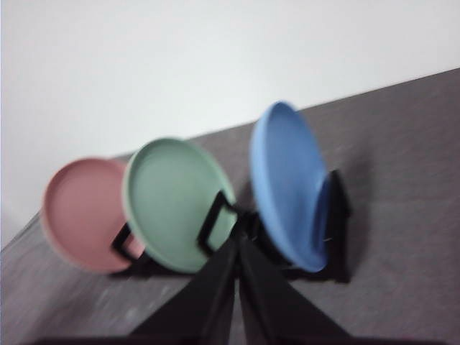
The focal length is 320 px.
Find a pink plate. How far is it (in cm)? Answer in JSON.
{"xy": [82, 210], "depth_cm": 53.9}
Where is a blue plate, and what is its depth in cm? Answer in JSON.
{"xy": [288, 169], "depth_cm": 40.7}
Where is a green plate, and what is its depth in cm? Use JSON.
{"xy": [173, 180], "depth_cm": 48.2}
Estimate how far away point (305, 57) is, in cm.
68.8
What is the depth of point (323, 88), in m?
0.721
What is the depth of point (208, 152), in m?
0.789
